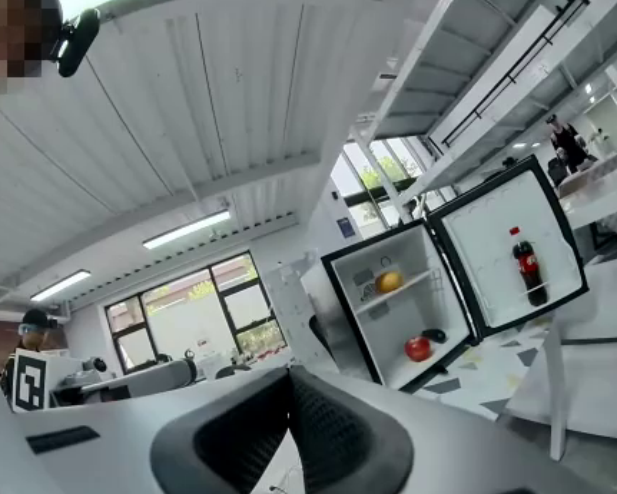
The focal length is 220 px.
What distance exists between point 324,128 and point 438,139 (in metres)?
4.52

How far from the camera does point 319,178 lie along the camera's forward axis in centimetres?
314.1

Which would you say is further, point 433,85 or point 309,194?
point 309,194

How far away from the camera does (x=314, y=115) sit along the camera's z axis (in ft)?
7.21

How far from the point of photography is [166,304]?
3.75 m

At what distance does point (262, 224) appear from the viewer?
14.180 ft

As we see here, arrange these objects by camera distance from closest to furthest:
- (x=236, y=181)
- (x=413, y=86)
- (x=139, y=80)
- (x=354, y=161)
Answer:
1. (x=413, y=86)
2. (x=139, y=80)
3. (x=236, y=181)
4. (x=354, y=161)

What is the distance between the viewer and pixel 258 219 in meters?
4.08

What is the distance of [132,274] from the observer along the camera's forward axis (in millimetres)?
3535

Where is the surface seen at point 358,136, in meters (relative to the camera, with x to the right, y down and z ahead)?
(0.315, -0.681, 1.260)

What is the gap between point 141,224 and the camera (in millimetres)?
2106

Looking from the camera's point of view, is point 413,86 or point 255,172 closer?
point 413,86

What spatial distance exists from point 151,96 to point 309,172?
231.9 centimetres

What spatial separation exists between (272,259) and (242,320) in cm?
135.3

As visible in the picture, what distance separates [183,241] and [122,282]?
1704 mm

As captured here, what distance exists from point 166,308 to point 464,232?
4.75 metres

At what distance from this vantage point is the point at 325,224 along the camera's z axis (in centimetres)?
462.0

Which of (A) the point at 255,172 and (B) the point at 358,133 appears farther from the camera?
(A) the point at 255,172

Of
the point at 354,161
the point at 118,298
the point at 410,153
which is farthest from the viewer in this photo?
the point at 410,153

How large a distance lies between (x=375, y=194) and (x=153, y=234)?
5111mm

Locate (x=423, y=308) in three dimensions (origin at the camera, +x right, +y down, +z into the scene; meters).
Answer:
(0.463, 0.242, 0.802)

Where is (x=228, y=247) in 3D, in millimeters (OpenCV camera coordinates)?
(-1580, -8, 4092)

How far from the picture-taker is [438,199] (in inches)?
227.90
